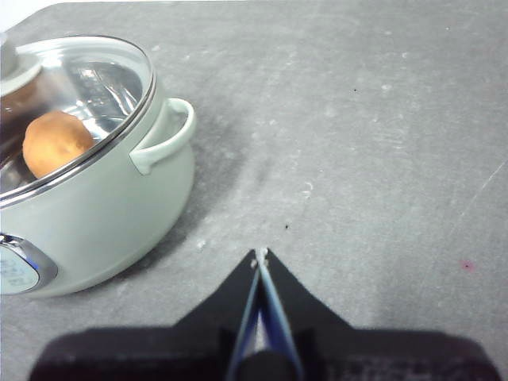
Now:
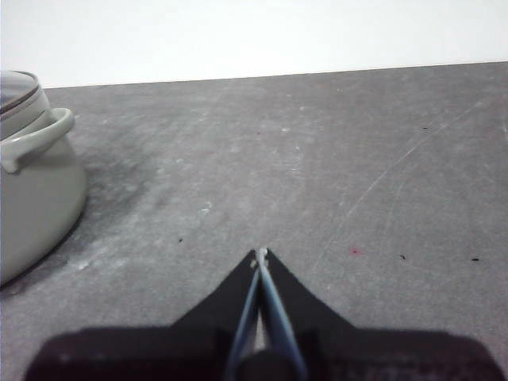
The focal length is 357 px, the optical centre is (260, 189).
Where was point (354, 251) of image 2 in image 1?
[466, 265]
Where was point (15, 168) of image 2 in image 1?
[148, 171]
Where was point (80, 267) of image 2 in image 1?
[199, 245]
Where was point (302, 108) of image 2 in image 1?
[404, 55]
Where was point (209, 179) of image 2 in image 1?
[307, 152]
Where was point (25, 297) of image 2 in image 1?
[157, 272]
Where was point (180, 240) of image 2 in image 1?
[286, 226]
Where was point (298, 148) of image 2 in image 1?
[401, 116]
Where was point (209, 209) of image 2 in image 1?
[310, 191]
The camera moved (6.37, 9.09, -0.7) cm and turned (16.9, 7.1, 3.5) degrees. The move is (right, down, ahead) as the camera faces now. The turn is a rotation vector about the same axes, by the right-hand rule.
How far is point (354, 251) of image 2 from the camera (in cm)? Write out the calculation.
In image 1: (466, 265)
Lens distortion: small
With the camera's turn undone = (466, 265) rotated by (-16.9, -7.1, -3.5) degrees = (436, 364)
Shift in y = 364 - 251 = 113 px
Pixels from centre = 364 - 189 = 175 px
Depth = (focal length * move down - pixels from centre * move ahead) / shift = (357 * 9.09 - 175 * (-0.7)) / 113 = (3245.13 - (-122.5)) / 113 = 3367.63 / 113 = 29.8 cm
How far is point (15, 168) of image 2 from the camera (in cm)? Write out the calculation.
In image 1: (148, 171)
Lens distortion: small
With the camera's turn undone = (148, 171) rotated by (-16.9, -7.1, -3.5) degrees = (95, 289)
Shift in y = 289 - 168 = 121 px
Pixels from centre = 289 - 189 = 100 px
Depth = (focal length * move down - pixels from centre * move ahead) / shift = (357 * 9.09 - 100 * (-0.7)) / 121 = (3245.13 - (-70)) / 121 = 3315.13 / 121 = 27.4 cm
